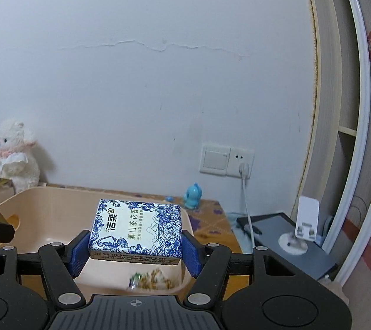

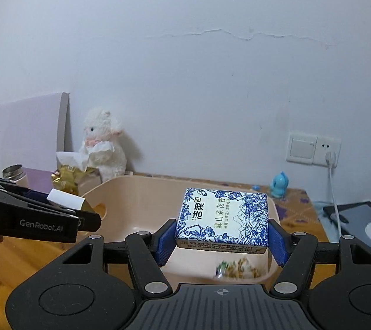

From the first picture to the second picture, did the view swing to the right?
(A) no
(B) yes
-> (A) no
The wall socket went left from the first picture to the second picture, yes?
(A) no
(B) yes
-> (A) no
